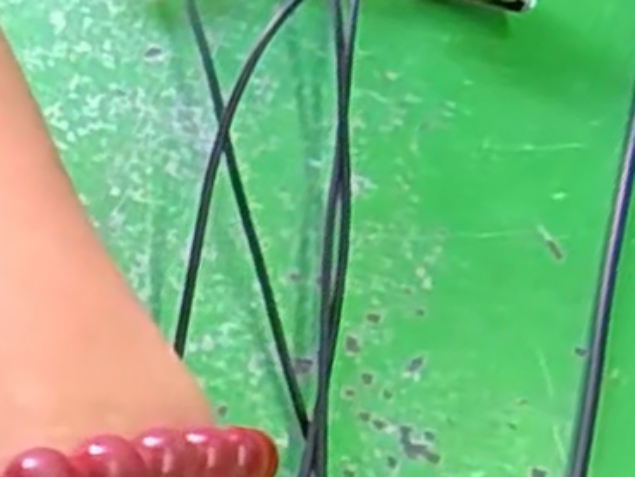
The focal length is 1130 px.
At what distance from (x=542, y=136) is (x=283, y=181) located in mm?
57

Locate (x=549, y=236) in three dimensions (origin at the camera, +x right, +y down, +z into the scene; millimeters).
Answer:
(47, 0, 237)

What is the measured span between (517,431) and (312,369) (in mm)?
40

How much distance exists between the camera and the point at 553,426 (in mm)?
214

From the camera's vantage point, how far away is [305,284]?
0.746ft

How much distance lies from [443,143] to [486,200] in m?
0.016

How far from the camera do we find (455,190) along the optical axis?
24.0 centimetres

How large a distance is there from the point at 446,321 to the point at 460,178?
0.033 m

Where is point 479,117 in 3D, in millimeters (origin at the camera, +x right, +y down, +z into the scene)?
(35, -26, 250)

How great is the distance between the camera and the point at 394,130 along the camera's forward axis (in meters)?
0.247

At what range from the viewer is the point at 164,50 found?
253 millimetres

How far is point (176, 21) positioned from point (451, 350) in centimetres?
9.7

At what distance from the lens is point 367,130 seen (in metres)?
0.247

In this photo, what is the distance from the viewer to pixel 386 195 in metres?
0.238

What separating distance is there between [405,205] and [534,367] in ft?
0.139

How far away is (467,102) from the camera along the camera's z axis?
0.827 ft

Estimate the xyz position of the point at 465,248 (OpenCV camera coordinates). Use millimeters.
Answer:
(30, 2, 234)

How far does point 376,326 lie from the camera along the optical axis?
22.4 centimetres
